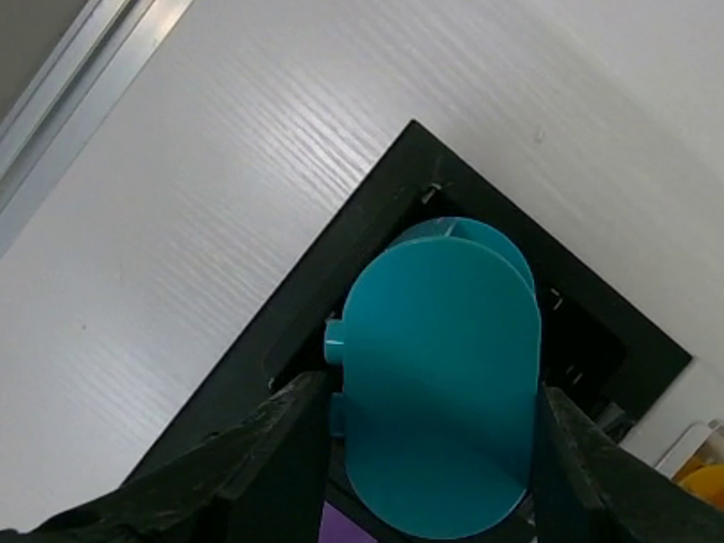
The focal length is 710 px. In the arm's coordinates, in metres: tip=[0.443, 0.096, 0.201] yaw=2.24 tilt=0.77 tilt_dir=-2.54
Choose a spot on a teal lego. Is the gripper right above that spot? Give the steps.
Teal lego: pixel (438, 384)
Going straight down, the gripper lands at: (430, 395)
Error right in the picture ≈ 0.002 m
Error up in the picture ≈ 0.004 m
Picture right, in the arm's axes = (cos(yaw), sin(yaw)) = (cos(2.24), sin(2.24)) = (-0.620, 0.784)
Picture up, in the arm's axes = (-sin(yaw), cos(yaw)) = (-0.784, -0.620)
Move = error right × picture right + error up × picture up = 0.002 × (-0.620, 0.784) + 0.004 × (-0.784, -0.620) = (-0.004, -0.001) m
Target = tip + move = (0.443, 0.096) + (-0.004, -0.001) = (0.439, 0.095) m
Distance to move = √((-0.004)² + (-0.001)²) = 0.004 m
Lined up (within 0.02 m)? 0.004 < 0.02, so yes
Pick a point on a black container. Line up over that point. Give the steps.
Black container: pixel (425, 149)
Going straight down, the gripper lands at: (430, 395)
Error right in the picture ≈ 0.000 m
Error up in the picture ≈ 0.058 m
Picture right, in the arm's axes = (cos(yaw), sin(yaw)) = (cos(2.24), sin(2.24)) = (-0.620, 0.784)
Picture up, in the arm's axes = (-sin(yaw), cos(yaw)) = (-0.784, -0.620)
Move = error right × picture right + error up × picture up = 0.000 × (-0.620, 0.784) + 0.058 × (-0.784, -0.620) = (-0.045, -0.036) m
Target = tip + move = (0.443, 0.096) + (-0.045, -0.036) = (0.398, 0.060) m
Distance to move = √((-0.045)² + (-0.036)²) = 0.058 m
Lined up before moving (within 0.02 m)? 0.058 ≥ 0.02, so no
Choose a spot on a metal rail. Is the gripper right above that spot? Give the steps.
Metal rail: pixel (49, 149)
Going straight down, the gripper lands at: (430, 395)
Error right in the picture ≈ -0.174 m
Error up in the picture ≈ 0.073 m
Picture right, in the arm's axes = (cos(yaw), sin(yaw)) = (cos(2.24), sin(2.24)) = (-0.620, 0.784)
Picture up, in the arm's axes = (-sin(yaw), cos(yaw)) = (-0.784, -0.620)
Move = error right × picture right + error up × picture up = -0.174 × (-0.620, 0.784) + 0.073 × (-0.784, -0.620) = (0.051, -0.182) m
Target = tip + move = (0.443, 0.096) + (0.051, -0.182) = (0.494, -0.086) m
Distance to move = √(0.051² + (-0.182)²) = 0.189 m
Lined up (within 0.02 m)? 0.189 ≥ 0.02, so no
